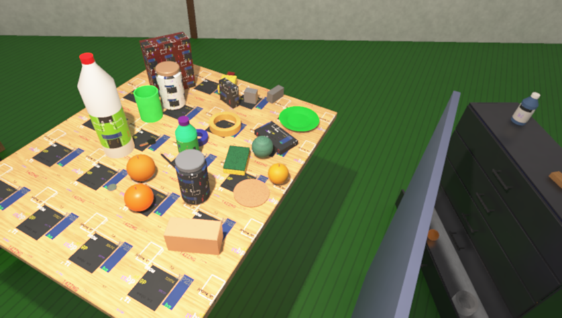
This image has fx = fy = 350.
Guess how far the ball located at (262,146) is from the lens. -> 1.04 metres
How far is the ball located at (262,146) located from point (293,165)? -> 0.12 metres
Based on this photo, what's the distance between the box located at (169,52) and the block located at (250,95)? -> 0.31 metres
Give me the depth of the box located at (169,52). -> 1.20 metres
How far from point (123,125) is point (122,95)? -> 0.33 metres
